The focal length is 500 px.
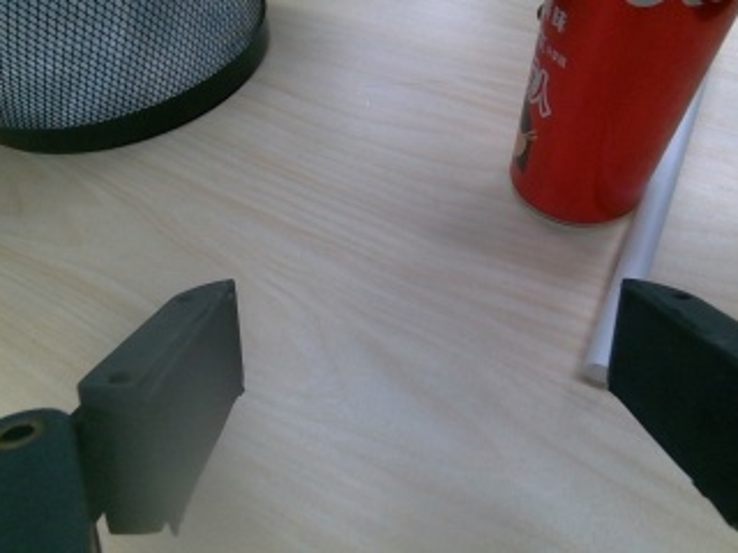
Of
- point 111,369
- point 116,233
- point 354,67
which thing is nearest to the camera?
point 111,369

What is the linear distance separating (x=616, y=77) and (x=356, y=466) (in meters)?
0.153

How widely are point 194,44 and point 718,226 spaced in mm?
259

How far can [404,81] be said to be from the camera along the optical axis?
10.98 inches

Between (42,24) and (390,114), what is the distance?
0.528 feet

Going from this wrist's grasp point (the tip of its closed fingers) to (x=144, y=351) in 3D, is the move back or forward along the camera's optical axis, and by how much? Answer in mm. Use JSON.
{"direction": "back", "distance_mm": 38}

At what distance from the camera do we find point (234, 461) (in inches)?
6.56

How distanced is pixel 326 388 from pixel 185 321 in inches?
4.03

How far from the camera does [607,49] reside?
0.515 feet

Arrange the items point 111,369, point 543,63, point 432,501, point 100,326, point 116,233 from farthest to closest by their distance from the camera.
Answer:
point 116,233, point 100,326, point 543,63, point 432,501, point 111,369

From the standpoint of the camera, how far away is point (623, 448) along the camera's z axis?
0.522 feet

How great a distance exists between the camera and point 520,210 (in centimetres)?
21.9

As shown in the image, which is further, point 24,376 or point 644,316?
point 24,376

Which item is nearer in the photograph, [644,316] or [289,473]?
[644,316]

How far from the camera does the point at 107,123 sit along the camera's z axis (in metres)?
0.253

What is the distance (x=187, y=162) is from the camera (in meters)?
0.253

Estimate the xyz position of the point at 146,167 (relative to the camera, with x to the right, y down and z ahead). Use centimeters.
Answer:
(-11.1, -5.5, 25.3)

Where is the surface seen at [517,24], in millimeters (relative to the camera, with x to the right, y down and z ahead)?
(92, -157, 307)

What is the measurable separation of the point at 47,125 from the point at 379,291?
18.9 centimetres

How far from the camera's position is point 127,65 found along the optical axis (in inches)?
9.50

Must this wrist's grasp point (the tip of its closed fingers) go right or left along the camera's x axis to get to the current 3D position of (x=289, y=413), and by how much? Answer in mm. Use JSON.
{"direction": "left", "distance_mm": 39}

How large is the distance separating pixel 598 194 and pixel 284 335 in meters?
0.136

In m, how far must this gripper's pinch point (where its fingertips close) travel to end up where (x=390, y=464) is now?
0.074

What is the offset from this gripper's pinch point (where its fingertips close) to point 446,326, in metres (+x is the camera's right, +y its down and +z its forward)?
(0.017, 0.012, 0.077)

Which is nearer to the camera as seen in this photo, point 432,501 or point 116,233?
point 432,501

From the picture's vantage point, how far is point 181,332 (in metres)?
0.079

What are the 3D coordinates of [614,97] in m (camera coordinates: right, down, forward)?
(0.083, -0.061, 0.167)
